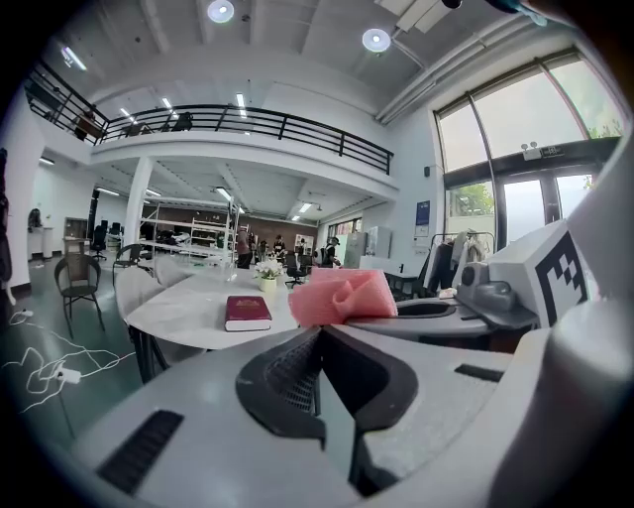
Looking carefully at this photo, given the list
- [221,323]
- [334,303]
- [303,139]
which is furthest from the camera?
[303,139]

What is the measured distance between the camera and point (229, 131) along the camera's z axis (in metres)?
2.221

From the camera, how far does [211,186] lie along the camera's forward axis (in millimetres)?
3787

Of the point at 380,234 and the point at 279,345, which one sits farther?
the point at 380,234

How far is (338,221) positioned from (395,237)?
240.2 cm

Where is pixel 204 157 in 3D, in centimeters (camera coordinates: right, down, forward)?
(-200.6, -167.5, 199.5)

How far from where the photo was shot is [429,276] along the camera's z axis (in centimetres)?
193.3

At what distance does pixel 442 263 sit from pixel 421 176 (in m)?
1.816

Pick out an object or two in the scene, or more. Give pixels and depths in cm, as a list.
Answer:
- cloth (341,296): 12.1 cm
- book (246,312): 50.4 cm

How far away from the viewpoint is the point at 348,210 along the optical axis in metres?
4.823

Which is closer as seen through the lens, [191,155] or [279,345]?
[279,345]

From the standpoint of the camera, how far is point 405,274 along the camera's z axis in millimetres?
2559

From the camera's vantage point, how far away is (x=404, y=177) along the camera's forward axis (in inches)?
112.81

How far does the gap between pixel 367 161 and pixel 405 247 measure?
2.145 metres

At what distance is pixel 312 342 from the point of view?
91 mm

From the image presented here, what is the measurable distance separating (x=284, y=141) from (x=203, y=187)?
3378 mm

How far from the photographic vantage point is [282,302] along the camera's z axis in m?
0.781

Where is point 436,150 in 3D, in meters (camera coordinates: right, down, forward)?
(2.303, -1.993, 2.130)
